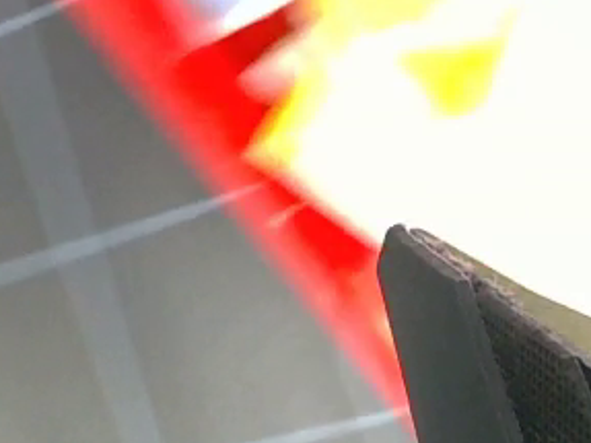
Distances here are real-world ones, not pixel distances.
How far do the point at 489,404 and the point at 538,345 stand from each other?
1.6cm

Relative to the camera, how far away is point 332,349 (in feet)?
1.17

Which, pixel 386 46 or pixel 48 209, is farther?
pixel 48 209

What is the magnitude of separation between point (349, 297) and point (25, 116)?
6.78 inches

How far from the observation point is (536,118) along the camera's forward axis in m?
0.28

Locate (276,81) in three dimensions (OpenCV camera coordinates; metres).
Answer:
(-0.007, -0.051, 0.293)

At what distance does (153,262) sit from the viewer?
35.7cm

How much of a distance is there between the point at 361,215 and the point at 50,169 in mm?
149

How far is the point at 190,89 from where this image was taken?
282 mm

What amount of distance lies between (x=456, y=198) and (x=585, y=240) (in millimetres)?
44

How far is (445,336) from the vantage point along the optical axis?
0.422 ft

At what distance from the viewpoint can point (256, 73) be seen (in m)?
0.29

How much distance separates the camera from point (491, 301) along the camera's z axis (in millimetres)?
115

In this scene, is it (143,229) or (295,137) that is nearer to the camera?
(295,137)

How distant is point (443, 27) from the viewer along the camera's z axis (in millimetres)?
282

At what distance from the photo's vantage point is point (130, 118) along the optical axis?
349 mm

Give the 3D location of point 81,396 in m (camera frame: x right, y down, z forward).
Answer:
(-0.098, 0.080, 0.367)

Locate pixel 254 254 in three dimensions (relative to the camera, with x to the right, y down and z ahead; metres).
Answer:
(-0.019, 0.014, 0.353)

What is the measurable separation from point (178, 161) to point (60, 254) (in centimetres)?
7.0

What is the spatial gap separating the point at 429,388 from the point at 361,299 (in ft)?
0.49

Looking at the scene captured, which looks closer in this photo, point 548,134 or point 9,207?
point 548,134
